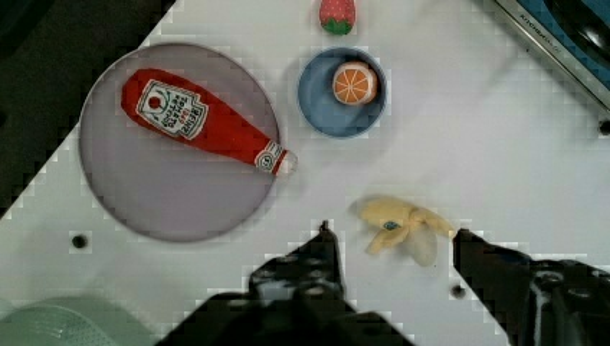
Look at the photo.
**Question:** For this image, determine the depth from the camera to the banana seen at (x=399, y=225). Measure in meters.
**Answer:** 0.559

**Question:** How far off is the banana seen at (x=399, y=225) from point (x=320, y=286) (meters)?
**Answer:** 0.461

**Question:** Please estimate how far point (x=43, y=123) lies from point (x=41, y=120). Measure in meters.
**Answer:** 0.013

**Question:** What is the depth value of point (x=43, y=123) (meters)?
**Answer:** 1.349

